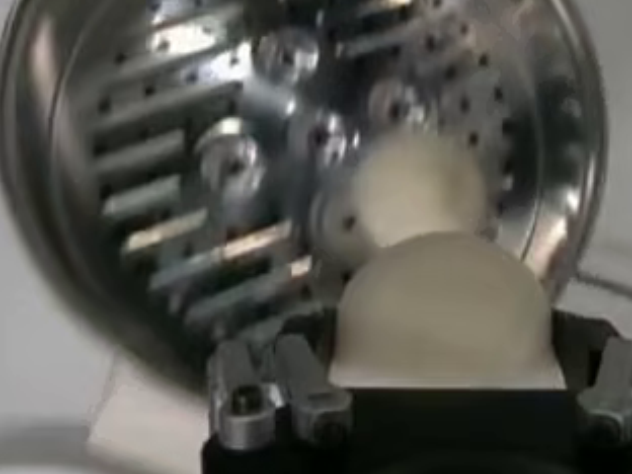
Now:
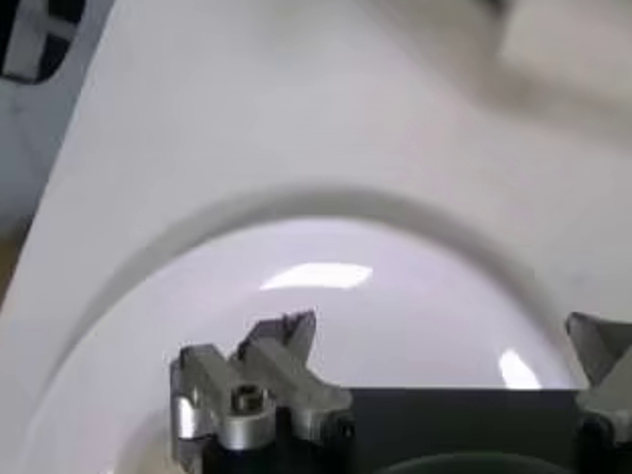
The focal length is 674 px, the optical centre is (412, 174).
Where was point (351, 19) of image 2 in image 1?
hidden
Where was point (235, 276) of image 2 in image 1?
out of view
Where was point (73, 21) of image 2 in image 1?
out of view
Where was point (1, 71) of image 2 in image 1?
out of view
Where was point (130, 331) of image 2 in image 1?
out of view
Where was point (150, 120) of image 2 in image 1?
out of view
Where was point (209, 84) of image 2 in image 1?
out of view
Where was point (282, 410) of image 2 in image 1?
on the gripper
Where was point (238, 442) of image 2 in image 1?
on the gripper
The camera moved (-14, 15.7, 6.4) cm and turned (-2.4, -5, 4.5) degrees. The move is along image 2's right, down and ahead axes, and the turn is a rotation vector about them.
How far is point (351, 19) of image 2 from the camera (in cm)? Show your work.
Match in image 1: hidden, so can't triangulate
Depth ≈ 44.6 cm
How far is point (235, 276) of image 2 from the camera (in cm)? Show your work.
Match in image 1: out of view, so can't triangulate
Depth ≈ 38.3 cm
